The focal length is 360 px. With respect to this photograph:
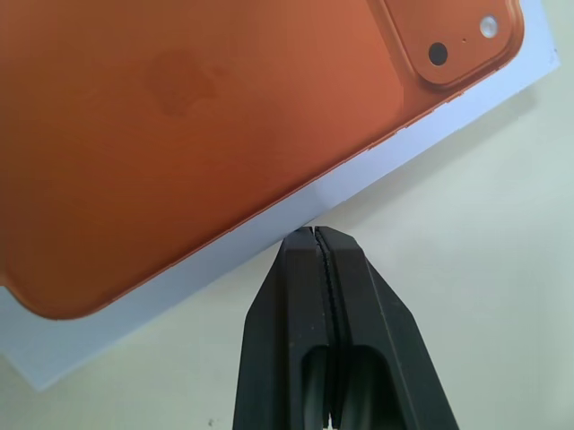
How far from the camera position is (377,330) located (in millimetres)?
61

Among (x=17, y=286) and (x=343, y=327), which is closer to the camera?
(x=343, y=327)

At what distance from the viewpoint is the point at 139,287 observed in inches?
3.45

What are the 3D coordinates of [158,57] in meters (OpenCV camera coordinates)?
(-0.031, -0.039, 0.087)

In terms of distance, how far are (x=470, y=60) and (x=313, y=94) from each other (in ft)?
0.142

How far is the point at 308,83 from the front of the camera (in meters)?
0.094

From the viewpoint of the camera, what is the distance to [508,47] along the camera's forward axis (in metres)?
0.094

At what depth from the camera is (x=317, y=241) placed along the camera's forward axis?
0.090 meters

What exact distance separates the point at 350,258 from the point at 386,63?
0.177ft

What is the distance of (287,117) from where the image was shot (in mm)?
94

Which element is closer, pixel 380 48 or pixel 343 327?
pixel 343 327

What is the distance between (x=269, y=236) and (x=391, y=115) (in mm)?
46

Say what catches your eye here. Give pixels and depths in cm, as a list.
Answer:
- lid (296, 210): 9.1 cm

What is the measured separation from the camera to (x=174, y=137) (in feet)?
0.298

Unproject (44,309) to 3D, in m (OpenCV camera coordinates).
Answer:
(-0.059, 0.023, 0.086)

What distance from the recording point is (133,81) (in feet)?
0.288

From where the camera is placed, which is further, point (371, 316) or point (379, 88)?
point (379, 88)
